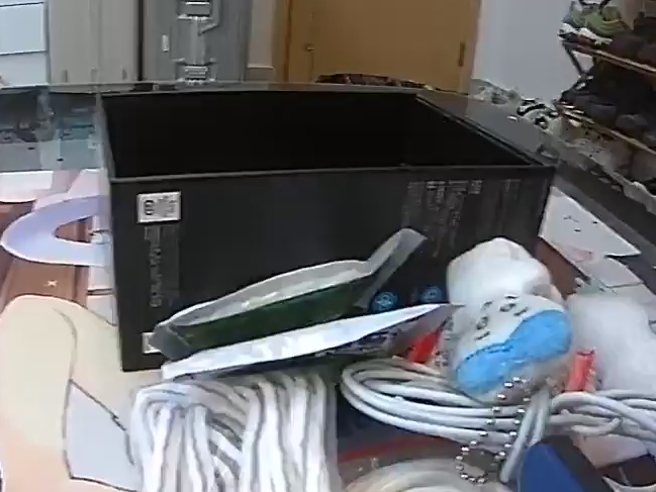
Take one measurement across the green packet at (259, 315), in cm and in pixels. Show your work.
Physical size ≈ 7.6 cm
Edge pixels: (160, 352), (405, 262)
Size in pixels = √((405 - 160)² + (352 - 262)²) = 261 px
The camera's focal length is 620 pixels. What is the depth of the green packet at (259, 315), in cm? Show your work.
Depth = focal length · physical size / size in pixels = 620 · 7.6 / 261 = 18.1 cm
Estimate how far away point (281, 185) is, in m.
0.196
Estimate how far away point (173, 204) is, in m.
0.190
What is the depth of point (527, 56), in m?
2.275
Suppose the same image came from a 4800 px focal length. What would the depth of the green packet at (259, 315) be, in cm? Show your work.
Depth = focal length · physical size / size in pixels = 4800 · 7.6 / 261 = 139.8 cm
